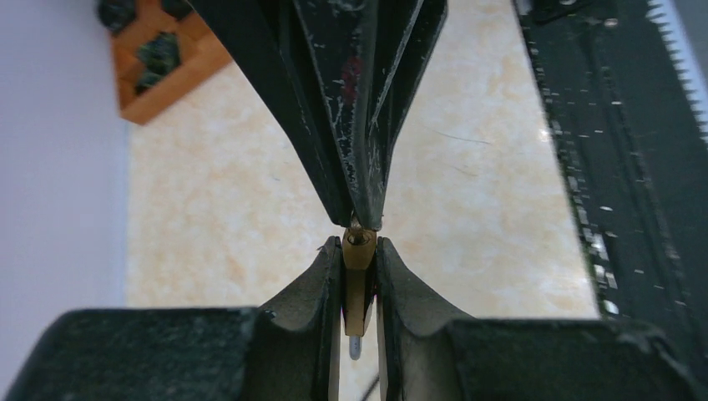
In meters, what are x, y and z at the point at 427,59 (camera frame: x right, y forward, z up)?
(0.022, 0.117, 0.046)

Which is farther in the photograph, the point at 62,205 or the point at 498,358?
the point at 62,205

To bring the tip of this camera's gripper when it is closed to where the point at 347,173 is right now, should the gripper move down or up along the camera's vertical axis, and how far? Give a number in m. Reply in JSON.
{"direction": "up", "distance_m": 0.027}

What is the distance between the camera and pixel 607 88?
1.212ft

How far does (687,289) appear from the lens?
0.317 m

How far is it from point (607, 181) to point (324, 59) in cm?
38.0

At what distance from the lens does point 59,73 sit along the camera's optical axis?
0.638 metres

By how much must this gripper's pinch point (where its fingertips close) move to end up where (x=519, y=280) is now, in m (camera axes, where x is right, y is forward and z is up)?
(0.169, 0.230, -0.065)

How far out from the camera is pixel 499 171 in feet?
1.330

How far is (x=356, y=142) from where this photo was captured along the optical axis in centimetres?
9.2

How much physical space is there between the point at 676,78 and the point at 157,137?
0.757 m

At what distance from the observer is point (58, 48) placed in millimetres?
647

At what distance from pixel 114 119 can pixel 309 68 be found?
0.799 m

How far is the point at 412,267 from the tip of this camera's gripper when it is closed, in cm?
29.2

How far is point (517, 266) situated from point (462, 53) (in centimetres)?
26.3

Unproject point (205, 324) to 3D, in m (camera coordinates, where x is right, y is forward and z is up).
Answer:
(-0.014, 0.033, -0.011)

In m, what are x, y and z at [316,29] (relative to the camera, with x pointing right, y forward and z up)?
(-0.009, 0.072, 0.034)

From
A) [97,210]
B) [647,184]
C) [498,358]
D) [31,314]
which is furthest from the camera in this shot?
[97,210]

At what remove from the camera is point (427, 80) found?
460 millimetres

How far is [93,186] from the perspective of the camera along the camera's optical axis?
2.142ft

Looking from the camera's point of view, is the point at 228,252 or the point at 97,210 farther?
the point at 97,210

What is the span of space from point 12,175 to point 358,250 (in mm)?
687

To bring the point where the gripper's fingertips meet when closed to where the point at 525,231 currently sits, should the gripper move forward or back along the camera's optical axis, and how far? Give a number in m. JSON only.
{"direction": "forward", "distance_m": 0.235}

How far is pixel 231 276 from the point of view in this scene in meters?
0.540

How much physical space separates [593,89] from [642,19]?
0.082 metres

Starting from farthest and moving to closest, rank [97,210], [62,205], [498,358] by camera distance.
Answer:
[97,210] → [62,205] → [498,358]

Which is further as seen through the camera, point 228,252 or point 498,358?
point 228,252
